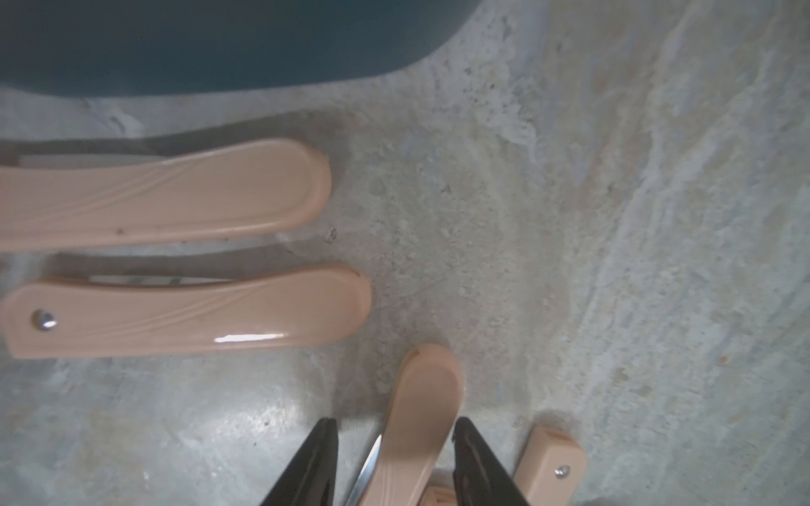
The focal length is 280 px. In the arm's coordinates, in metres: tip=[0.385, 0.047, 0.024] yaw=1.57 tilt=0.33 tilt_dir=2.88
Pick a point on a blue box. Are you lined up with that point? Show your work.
Blue box: pixel (219, 39)
Spot straight below the gripper: (395, 427)
Gap right in the image ≈ -0.047 m
Gap up in the image ≈ 0.107 m
Image right, in the arm's axes = (cos(yaw), sin(yaw)) = (cos(1.57), sin(1.57)) = (0.001, 1.000)
Image up, in the arm's axes = (-sin(yaw), cos(yaw)) = (-1.000, 0.001)
Move = gap right · image right + gap up · image up = -0.047 · (0.001, 1.000) + 0.107 · (-1.000, 0.001) = (-0.107, -0.047) m
Goal = tip + move = (0.385, 0.047) + (-0.107, -0.047) = (0.278, 0.000) m
Distance to move = √((-0.107)² + (-0.047)²) = 0.117 m
Lined up (within 0.02 m)? 0.117 ≥ 0.02, so no
